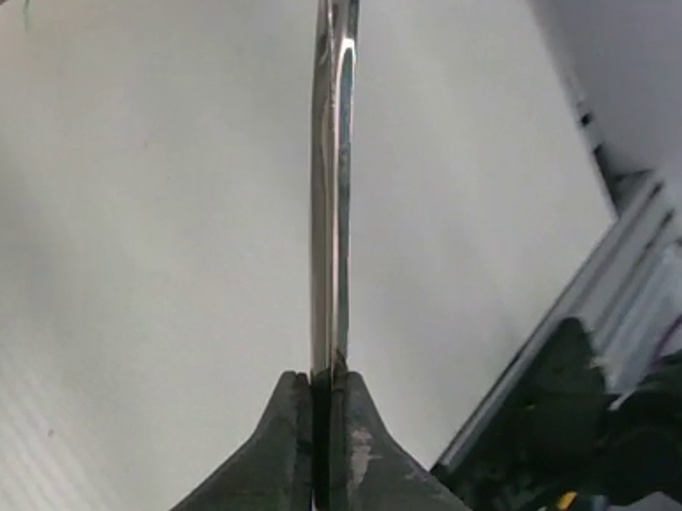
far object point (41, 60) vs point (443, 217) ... Point (443, 217).
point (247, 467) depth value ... 9.4 cm.
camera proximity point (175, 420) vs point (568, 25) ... Point (175, 420).
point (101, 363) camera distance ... 30.9 cm.
